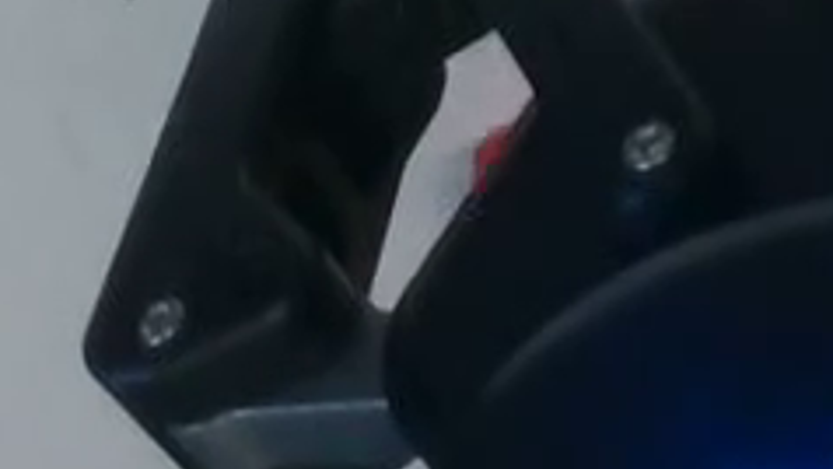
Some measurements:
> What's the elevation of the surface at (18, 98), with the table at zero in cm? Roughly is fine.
About 0 centimetres.
